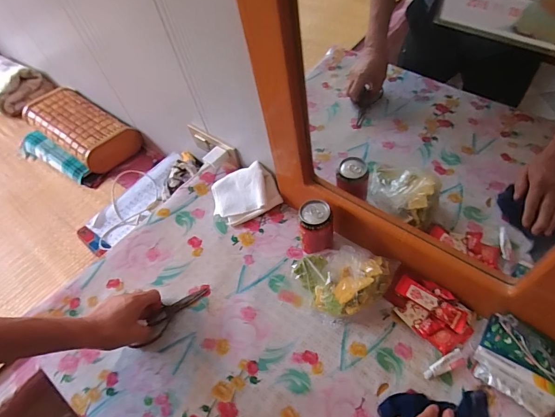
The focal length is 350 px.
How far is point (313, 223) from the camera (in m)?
0.624
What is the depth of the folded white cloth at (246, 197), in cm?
75.1
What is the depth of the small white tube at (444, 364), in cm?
56.6
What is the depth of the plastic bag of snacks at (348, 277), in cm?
60.9
